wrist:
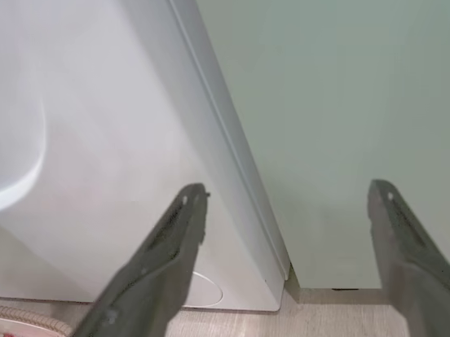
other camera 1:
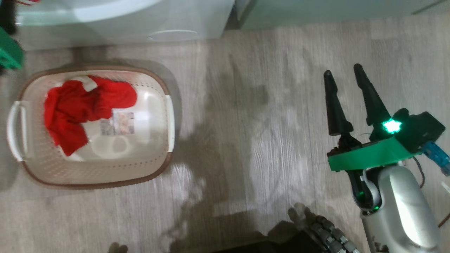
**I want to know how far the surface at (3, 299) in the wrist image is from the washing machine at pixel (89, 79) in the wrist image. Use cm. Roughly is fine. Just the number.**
56

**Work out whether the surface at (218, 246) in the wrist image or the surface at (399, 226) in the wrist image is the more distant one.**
surface at (218, 246) in the wrist image

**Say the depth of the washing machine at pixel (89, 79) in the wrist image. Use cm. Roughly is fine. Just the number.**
26

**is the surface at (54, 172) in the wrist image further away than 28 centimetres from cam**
yes

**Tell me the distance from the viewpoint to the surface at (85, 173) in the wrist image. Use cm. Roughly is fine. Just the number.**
35

